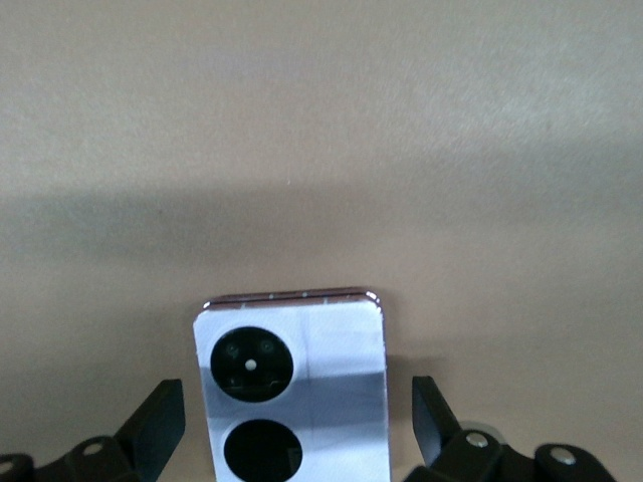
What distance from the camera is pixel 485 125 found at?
0.144 metres

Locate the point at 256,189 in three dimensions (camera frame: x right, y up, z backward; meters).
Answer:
(-0.026, 0.020, -0.149)

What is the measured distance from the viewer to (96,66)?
0.142 m

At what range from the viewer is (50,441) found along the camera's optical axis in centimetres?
17.0

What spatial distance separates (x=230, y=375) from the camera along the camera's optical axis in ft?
0.476

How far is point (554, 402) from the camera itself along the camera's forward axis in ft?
0.536

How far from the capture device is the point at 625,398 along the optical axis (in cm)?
16.2

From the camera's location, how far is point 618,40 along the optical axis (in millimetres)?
138

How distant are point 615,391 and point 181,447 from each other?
0.187m

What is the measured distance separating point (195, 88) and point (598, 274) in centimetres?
17.2

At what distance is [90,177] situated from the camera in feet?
0.489

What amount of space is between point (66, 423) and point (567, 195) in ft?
0.749

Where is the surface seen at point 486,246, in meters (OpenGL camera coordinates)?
(0.064, -0.002, -0.152)

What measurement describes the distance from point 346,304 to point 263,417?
0.055 metres

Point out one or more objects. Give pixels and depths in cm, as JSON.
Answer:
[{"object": "phone", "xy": [291, 398], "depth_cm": 14.8}]
